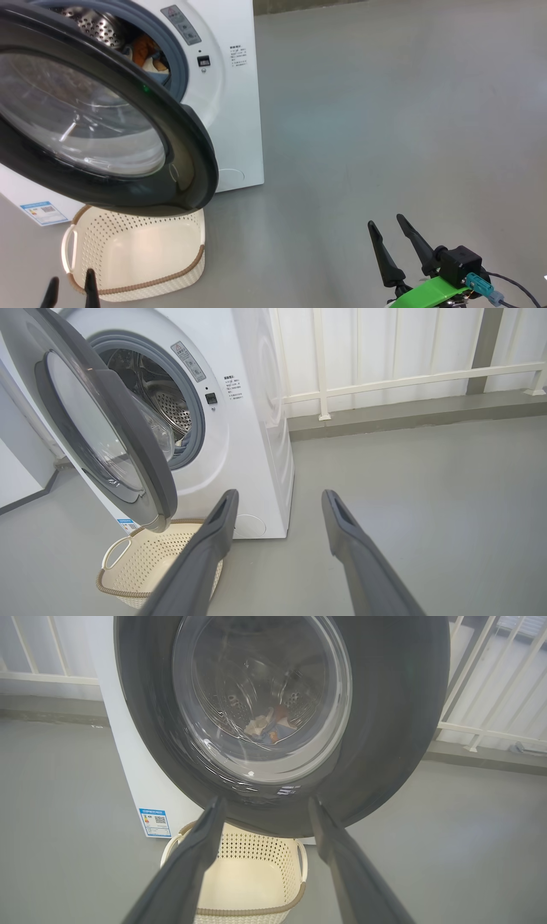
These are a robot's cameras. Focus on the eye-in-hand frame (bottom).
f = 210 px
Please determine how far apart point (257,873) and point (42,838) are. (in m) 0.570
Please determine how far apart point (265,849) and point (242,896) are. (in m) 0.117
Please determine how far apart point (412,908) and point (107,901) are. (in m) 0.715
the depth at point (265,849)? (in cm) 52.8
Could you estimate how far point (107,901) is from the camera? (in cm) 44.0
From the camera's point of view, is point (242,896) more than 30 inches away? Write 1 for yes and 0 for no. 0
